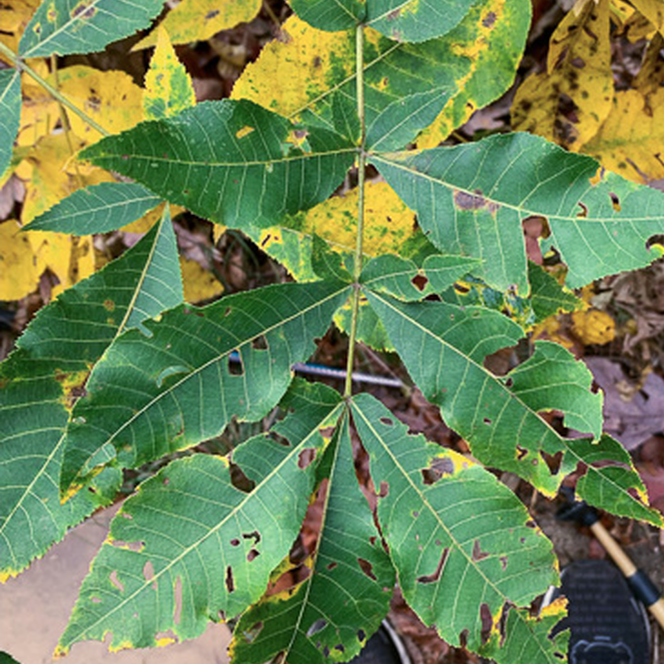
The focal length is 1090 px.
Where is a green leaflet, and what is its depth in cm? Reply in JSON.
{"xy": [543, 188], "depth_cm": 44.0}
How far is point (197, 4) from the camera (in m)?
0.630
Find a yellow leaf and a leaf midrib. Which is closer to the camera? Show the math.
Yellow leaf: at (464, 51), depth: about 49.7 cm
Leaf midrib: at (206, 364), depth: about 43.8 cm
Depths: 43.8 < 49.7
Closer: leaf midrib
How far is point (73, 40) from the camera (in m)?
0.512
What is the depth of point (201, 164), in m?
0.426
